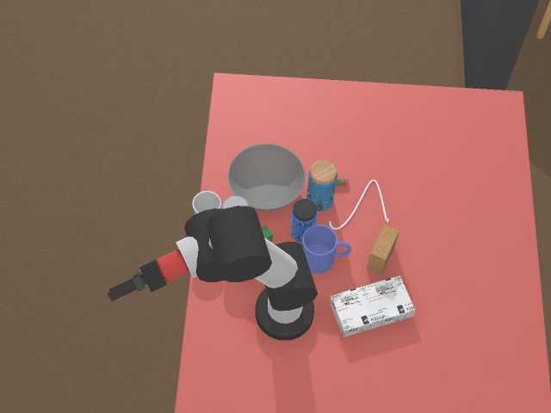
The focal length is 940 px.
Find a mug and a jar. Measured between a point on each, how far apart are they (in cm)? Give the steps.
Mug: at (322, 248), depth ~ 228.9 cm
Jar: at (322, 184), depth ~ 223.5 cm
Difference across the image ~ 15.4 cm
Depth difference = 228.9 - 223.5 = 5.4 cm
Total distance = sqrt(difference across the image**2 + depth difference**2) = sqrt(15.4**2 + 5.4**2) = 16.3 cm
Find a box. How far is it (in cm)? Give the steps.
Pixel: (382, 249)
Edges: (372, 271), (392, 228)
Span in the image = sqrt((392 - 372)**2 + (271 - 228)**2) = 47 px
Physical span ~ 11.4 cm
Distance from the camera = focal length * physical span / span in the image = 940 * 11.4 / 47 = 228.0 cm
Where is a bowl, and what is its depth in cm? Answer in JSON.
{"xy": [267, 176], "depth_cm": 238.9}
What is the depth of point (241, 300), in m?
2.218
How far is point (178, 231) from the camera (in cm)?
316.4
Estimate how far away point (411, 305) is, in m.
2.180
